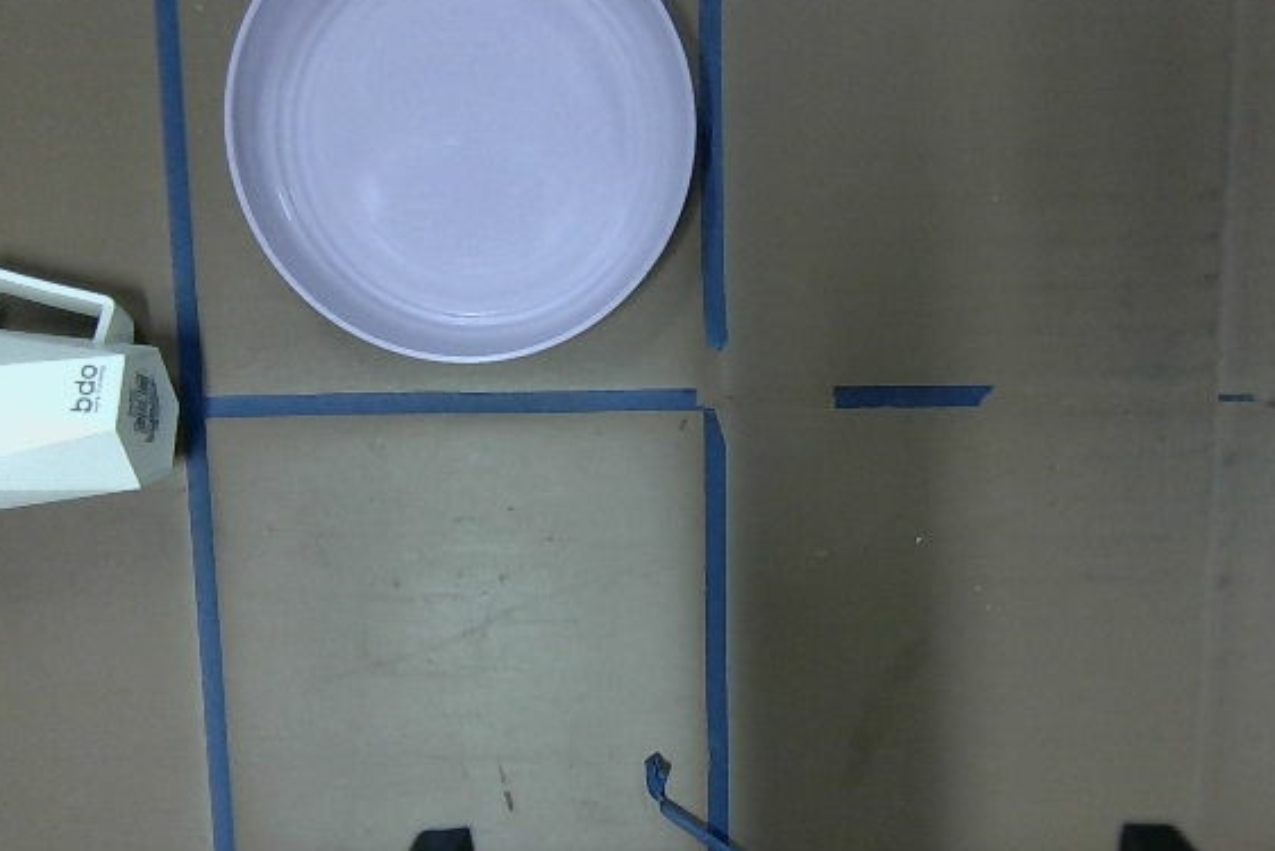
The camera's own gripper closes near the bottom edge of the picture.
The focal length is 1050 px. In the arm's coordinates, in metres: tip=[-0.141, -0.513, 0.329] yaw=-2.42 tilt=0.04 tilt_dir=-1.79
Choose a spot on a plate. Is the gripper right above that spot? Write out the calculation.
Plate: at (459, 103)
Spot straight below the gripper: (727, 520)
Gap right in the image ≈ -0.116 m
Gap up in the image ≈ 0.191 m
Image right, in the arm's axes = (cos(yaw), sin(yaw)) = (cos(-2.42), sin(-2.42)) = (-0.751, -0.661)
Image up, in the arm's axes = (-sin(yaw), cos(yaw)) = (0.661, -0.751)
Move = gap right · image right + gap up · image up = -0.116 · (-0.751, -0.661) + 0.191 · (0.661, -0.751) = (0.213, -0.067) m
New position = tip + move = (-0.141, -0.513) + (0.213, -0.067) = (0.072, -0.580) m
Distance to move = √(0.213² + (-0.067)²) = 0.223 m
Lined up (within 0.02 m)? 0.223 ≥ 0.02, so no
